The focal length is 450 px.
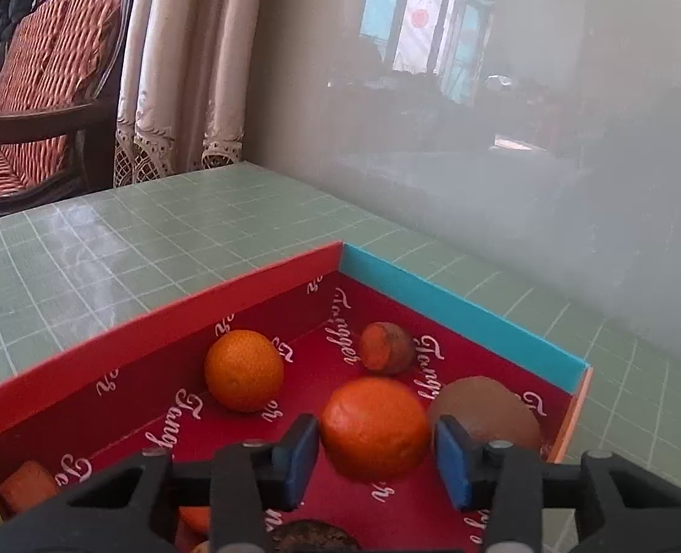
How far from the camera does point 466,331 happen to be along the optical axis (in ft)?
0.800

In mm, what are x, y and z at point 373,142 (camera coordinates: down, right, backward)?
(-164, 39, -539)

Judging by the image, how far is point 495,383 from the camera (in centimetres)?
19.9

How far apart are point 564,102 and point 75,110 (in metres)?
0.688

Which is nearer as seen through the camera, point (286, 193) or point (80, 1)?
point (286, 193)

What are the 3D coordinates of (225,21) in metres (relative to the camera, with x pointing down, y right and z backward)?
(-0.357, -0.165, -0.552)

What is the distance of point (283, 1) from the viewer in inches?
22.71

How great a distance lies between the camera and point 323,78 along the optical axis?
0.565 metres

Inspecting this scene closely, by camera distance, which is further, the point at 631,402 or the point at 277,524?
the point at 631,402

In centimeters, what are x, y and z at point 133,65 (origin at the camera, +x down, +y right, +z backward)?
(-31.5, -31.0, -57.4)

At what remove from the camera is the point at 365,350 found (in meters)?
0.255

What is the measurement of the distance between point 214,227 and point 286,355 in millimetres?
195

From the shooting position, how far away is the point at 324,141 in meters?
0.590

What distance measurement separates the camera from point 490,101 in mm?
431

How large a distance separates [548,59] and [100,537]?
1.563 feet

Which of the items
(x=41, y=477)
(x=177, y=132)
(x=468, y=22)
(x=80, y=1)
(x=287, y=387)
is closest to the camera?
(x=41, y=477)

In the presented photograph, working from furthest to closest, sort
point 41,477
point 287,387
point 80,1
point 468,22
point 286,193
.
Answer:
1. point 80,1
2. point 286,193
3. point 468,22
4. point 287,387
5. point 41,477

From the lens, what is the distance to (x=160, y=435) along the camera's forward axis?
0.194m

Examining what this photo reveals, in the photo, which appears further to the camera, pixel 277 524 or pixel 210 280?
pixel 210 280

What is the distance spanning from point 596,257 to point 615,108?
0.148m

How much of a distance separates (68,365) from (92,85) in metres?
0.734

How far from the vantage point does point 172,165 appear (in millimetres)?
635

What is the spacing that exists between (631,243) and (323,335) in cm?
30.4
